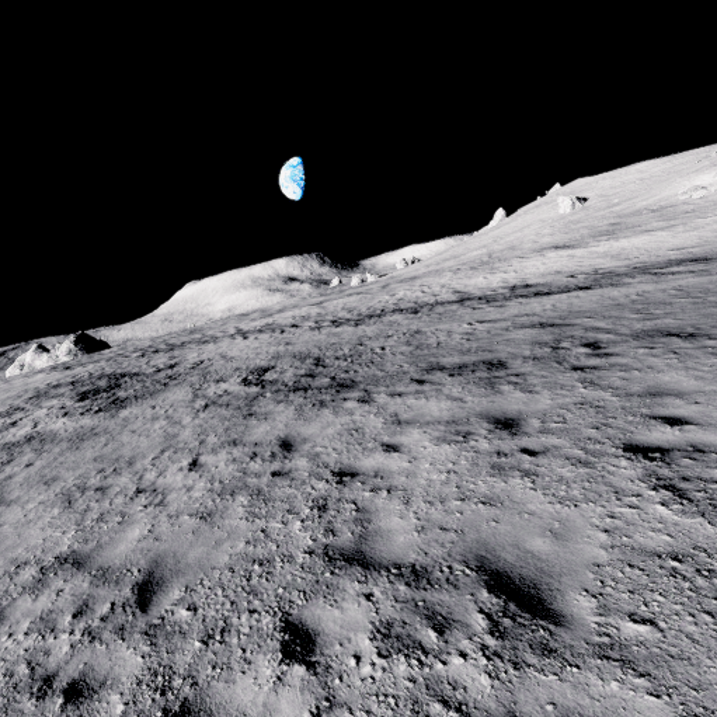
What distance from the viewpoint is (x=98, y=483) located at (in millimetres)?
9310

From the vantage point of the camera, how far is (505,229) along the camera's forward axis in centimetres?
7412

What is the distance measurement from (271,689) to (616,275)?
24980mm

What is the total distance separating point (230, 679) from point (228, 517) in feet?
9.94

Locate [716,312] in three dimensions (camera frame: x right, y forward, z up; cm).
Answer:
(913, 1180, 116)

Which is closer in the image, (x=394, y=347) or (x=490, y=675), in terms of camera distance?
(x=490, y=675)

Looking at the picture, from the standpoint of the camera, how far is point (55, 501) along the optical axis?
8.79 metres

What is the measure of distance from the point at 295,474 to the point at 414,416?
2823mm

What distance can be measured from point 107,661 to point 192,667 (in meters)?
0.98

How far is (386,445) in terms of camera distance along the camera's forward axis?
310 inches

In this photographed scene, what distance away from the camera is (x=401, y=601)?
4.09m

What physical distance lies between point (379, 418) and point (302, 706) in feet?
20.8

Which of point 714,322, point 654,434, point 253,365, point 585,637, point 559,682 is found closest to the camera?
point 559,682

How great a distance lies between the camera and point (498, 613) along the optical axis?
372 centimetres

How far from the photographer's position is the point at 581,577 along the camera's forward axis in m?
3.92

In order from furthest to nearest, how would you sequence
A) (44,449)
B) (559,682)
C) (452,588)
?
(44,449) → (452,588) → (559,682)

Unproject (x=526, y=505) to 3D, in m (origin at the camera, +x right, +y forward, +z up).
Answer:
(1.92, 5.17, -1.69)

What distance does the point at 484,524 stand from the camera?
4.99m

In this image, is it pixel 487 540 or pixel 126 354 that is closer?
pixel 487 540

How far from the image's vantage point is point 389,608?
159 inches

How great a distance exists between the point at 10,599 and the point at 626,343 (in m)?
12.5

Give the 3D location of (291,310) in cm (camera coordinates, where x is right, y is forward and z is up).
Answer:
(-970, 6408, 673)
